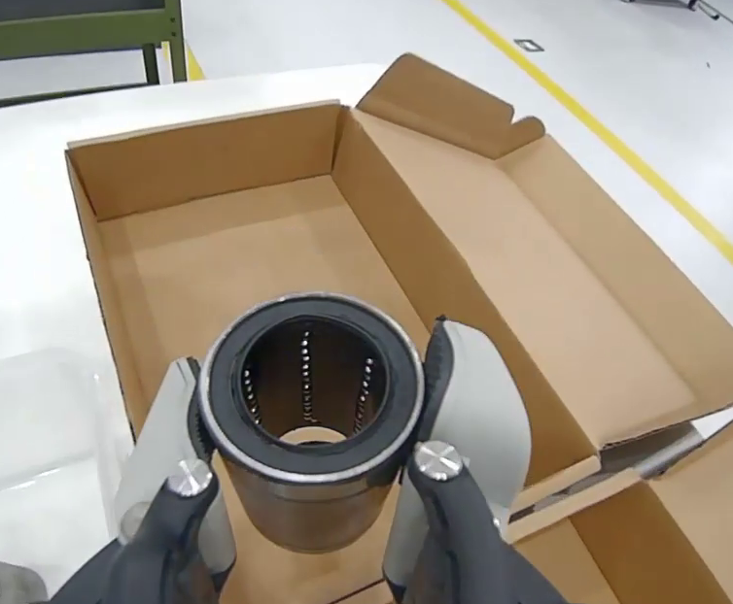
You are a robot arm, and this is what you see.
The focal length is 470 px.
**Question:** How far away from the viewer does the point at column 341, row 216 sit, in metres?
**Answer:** It's about 0.399 m away.

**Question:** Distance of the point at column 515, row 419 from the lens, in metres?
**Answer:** The depth is 0.100 m.

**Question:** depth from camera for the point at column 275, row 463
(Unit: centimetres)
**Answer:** Maybe 9.4 cm.

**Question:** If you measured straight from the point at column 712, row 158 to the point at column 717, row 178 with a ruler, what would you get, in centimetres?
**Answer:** 13.4 cm

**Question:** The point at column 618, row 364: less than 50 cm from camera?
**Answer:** yep

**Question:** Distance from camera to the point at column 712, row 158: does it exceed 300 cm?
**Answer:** nope

